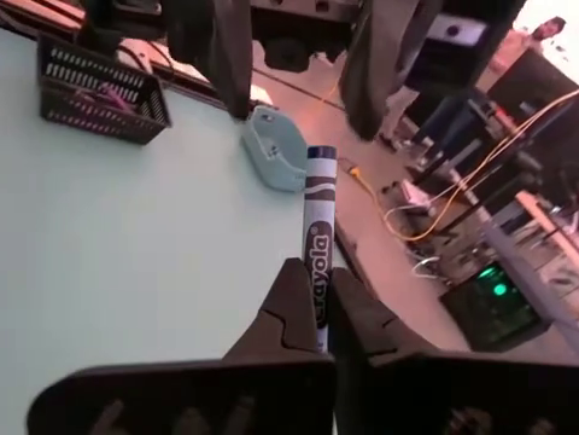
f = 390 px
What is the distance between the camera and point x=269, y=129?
about 0.72 meters
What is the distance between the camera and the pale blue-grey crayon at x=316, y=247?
about 0.10 meters
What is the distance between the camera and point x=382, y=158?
about 3.56 meters
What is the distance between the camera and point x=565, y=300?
about 2.49 meters
